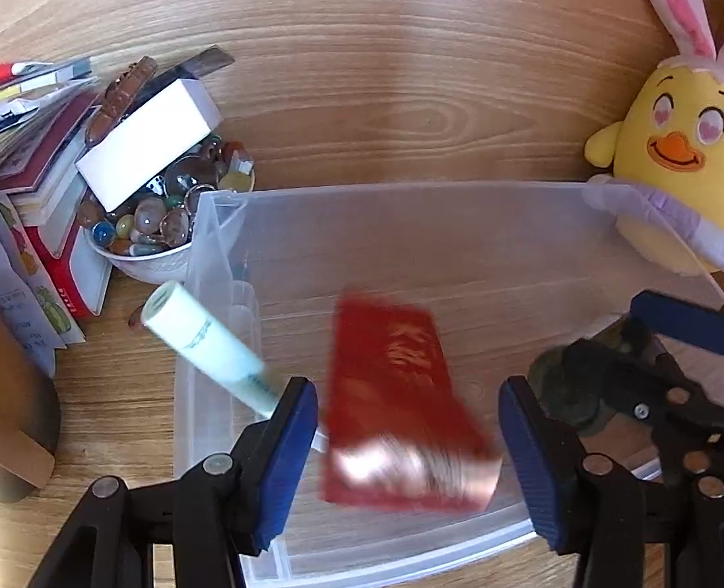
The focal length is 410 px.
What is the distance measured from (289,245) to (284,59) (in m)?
0.126

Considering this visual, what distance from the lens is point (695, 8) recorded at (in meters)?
0.171

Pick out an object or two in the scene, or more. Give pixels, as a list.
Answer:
- blurred red packet [391,365]

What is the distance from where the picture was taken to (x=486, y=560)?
145 millimetres

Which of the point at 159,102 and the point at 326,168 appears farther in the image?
the point at 326,168

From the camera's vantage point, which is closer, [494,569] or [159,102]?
[494,569]

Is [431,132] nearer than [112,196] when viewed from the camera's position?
No

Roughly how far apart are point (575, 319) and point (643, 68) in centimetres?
24.8

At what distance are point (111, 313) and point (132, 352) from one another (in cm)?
3.8

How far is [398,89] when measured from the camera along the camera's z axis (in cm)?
25.6

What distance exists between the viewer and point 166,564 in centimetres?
13.6

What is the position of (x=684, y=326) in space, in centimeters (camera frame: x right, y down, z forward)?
(13.8, 1.5, 13.3)

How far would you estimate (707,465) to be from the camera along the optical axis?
0.206 feet

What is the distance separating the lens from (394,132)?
0.281m

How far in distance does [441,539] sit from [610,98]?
1.189 feet

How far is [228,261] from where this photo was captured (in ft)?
0.666

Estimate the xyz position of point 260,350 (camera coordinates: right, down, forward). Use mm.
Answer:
(-54, 30, 208)

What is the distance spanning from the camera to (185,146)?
0.593ft
